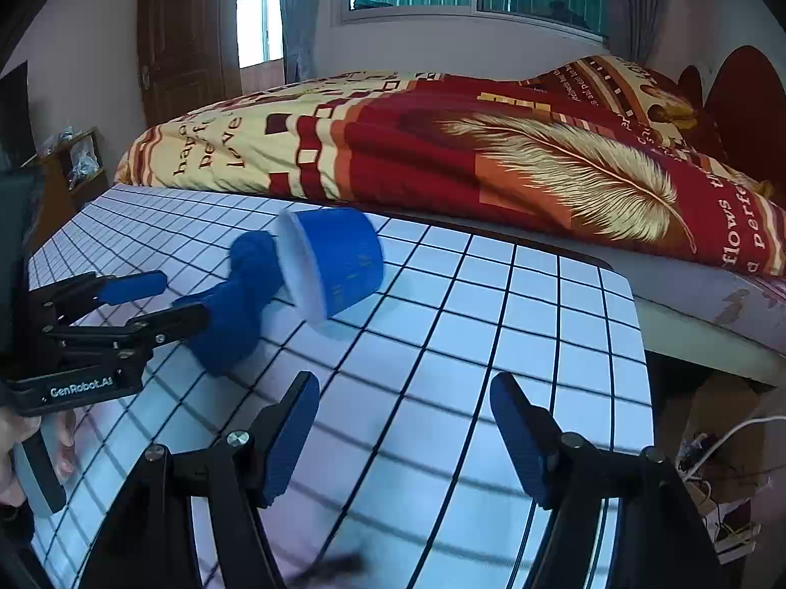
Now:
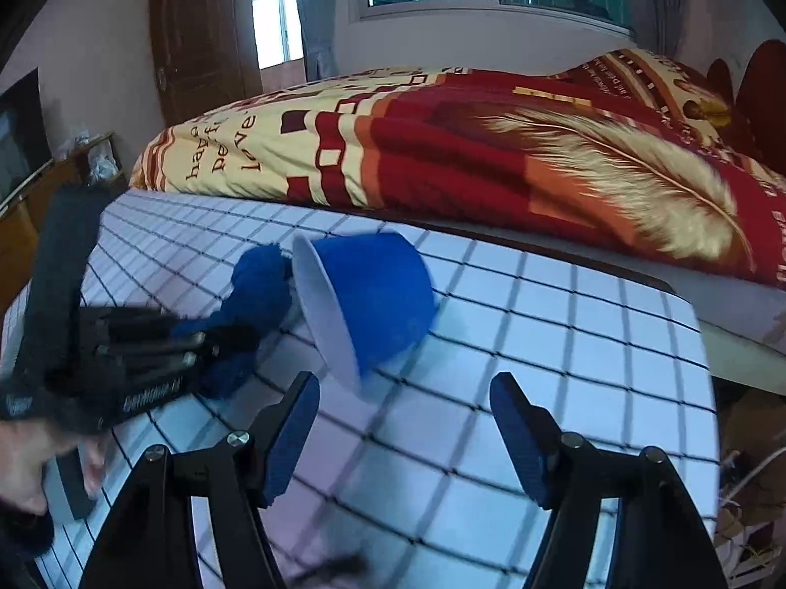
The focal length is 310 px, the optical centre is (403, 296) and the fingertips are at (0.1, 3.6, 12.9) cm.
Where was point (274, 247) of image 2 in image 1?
[262, 232]
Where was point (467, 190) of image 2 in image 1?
[427, 186]
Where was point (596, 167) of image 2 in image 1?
[538, 163]
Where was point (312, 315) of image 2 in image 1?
[292, 279]
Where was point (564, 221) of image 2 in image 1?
[509, 209]
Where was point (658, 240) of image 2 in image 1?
[595, 224]
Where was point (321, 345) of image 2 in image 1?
[299, 303]
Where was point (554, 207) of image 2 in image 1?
[500, 198]
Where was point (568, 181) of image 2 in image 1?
[513, 175]
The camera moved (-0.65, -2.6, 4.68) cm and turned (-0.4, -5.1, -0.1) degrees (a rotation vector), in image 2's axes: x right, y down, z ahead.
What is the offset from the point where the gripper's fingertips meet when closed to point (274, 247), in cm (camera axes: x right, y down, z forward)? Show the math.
Match in image 1: (262, 232)
Lens distortion: too large to triangulate
Estimated depth ≈ 21.0 cm
Right of the camera ≈ -9.4 cm
Down from the camera ≈ -3.5 cm
From the fingertips = (right, down, depth) - fingertips = (-9.4, -3.5, 21.0) - (0.1, 3.6, 12.9) = (-9.5, -7.1, 8.1) cm
Would closing now pinch that exact spot? no
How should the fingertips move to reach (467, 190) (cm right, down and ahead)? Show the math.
Match in image 1: (427, 186)
Lens distortion: too large to triangulate
Estimated depth ≈ 28.0 cm
Right of the camera ≈ 6.1 cm
Down from the camera ≈ -10.1 cm
From the fingertips = (right, down, depth) - fingertips = (6.1, -10.1, 28.0) - (0.1, 3.6, 12.9) = (6.0, -13.7, 15.1) cm
Would closing now pinch that exact spot? no
